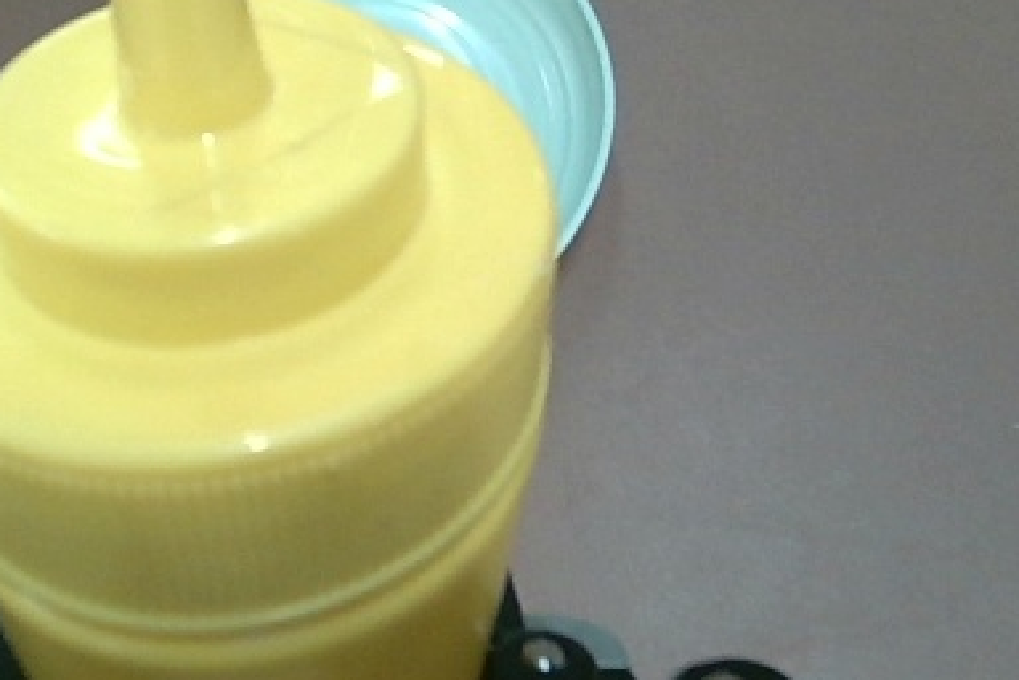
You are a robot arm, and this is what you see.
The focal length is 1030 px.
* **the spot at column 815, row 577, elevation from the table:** 0.000 meters
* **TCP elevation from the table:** 0.164 meters
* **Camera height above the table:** 0.334 meters
